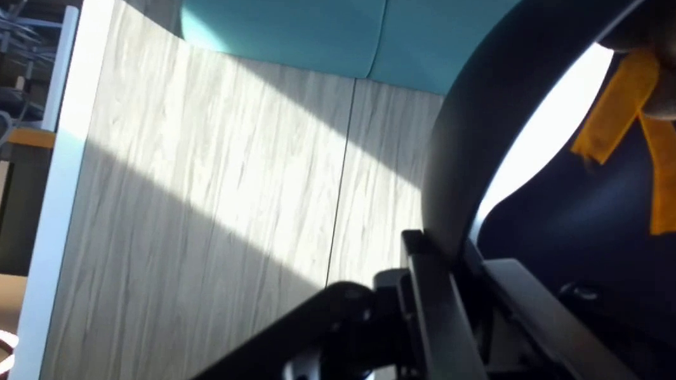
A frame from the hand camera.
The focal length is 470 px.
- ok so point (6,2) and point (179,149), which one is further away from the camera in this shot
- That would be point (6,2).
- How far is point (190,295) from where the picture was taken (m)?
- Roughly 1.77 meters from the viewpoint.
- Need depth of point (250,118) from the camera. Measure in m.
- That's 1.92 meters.
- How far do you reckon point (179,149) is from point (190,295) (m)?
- roughly 0.57 meters
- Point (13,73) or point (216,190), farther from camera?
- Farther: point (13,73)
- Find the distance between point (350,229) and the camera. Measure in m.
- That's 1.90 meters.
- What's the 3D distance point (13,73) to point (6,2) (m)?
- It comes to 0.63 meters.
